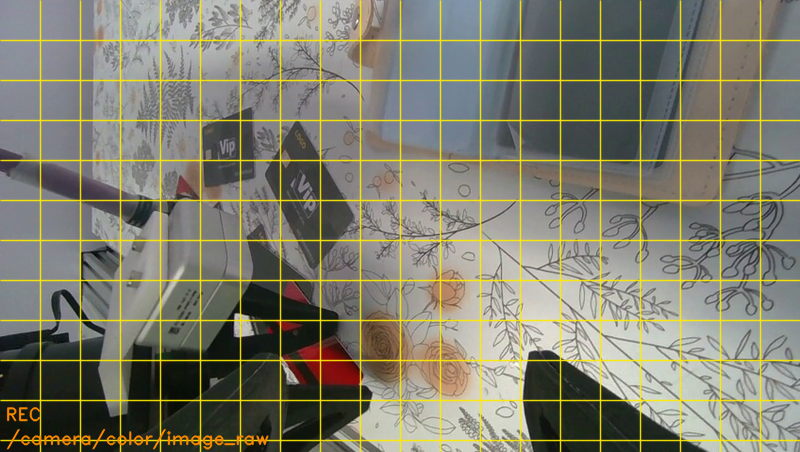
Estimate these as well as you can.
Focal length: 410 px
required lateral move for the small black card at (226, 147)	left
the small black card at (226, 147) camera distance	0.331m
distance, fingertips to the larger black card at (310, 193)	0.186m
